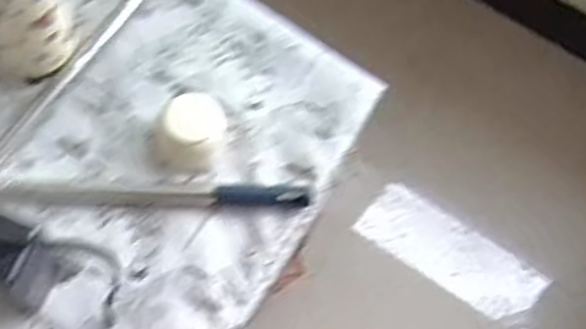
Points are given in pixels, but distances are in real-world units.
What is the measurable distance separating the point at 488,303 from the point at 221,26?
0.860m

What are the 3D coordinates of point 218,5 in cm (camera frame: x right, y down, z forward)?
(-7.6, -16.4, 76.8)

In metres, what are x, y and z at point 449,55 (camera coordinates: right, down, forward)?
(0.343, -0.244, 1.741)

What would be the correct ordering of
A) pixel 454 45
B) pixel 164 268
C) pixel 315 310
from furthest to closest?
pixel 454 45 > pixel 315 310 > pixel 164 268

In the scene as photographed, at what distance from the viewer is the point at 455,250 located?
56.48 inches

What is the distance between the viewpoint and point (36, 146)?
2.286 ft

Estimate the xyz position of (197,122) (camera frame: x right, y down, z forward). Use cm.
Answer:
(-8.9, -3.9, 70.1)

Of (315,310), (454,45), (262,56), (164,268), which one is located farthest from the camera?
(454,45)

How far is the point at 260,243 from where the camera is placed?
2.297 feet

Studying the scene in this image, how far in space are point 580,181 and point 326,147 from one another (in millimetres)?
1095

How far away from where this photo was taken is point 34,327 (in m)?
0.651

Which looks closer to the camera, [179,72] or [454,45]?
[179,72]

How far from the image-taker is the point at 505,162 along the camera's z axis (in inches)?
69.34

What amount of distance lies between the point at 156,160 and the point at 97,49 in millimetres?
130

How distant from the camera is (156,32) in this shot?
753mm

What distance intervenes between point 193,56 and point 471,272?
2.800 feet

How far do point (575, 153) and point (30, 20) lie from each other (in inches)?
52.13

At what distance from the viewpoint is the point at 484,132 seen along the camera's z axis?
1759 mm

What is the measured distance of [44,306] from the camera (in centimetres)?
65.7

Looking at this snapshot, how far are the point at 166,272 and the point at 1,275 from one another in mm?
176

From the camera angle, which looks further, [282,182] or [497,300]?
[497,300]

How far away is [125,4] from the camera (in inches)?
29.64

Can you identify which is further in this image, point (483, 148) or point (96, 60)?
point (483, 148)
